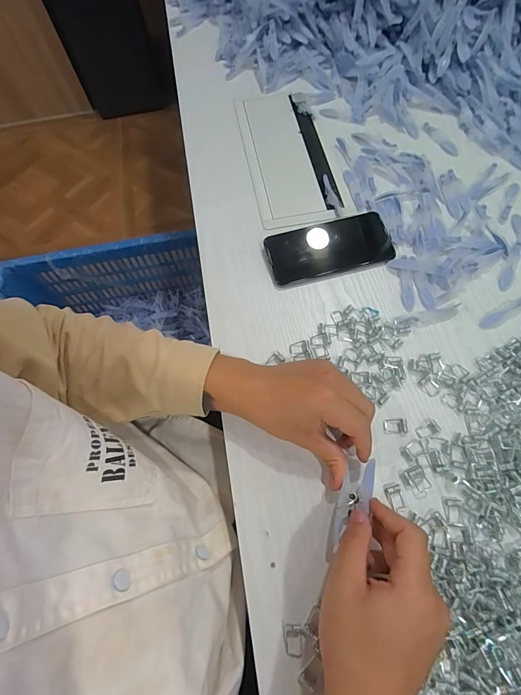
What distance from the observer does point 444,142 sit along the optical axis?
56.8 cm

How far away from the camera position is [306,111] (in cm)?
60.7

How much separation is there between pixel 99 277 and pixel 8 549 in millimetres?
918

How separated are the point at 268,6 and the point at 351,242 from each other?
0.51 meters

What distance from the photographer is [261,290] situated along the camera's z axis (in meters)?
0.47

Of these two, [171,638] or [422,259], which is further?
[422,259]

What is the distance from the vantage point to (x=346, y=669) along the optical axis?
24.0 centimetres

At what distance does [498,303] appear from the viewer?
0.44 metres

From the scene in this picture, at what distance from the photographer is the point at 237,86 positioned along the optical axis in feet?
2.14

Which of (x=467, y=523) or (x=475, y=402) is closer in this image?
(x=467, y=523)

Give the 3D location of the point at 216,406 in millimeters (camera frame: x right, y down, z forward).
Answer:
(-45, 60, 365)

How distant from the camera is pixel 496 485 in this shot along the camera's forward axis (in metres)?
0.35

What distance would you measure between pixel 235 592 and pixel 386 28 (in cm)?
89.0

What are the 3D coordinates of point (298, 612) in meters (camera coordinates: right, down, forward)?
(0.034, 0.232, 0.314)

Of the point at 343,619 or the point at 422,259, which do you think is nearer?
the point at 343,619

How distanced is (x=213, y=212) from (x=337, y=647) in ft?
1.68

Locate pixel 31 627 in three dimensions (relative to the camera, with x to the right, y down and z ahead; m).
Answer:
(-0.144, 0.176, 0.225)

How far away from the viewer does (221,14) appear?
2.424 ft

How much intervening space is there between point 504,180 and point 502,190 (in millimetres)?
23

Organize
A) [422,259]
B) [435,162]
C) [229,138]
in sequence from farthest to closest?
[229,138], [435,162], [422,259]

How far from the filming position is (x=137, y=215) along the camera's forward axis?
1.53 m

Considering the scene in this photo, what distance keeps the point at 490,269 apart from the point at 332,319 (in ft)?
0.72

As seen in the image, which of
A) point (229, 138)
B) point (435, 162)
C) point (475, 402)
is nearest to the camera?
point (475, 402)
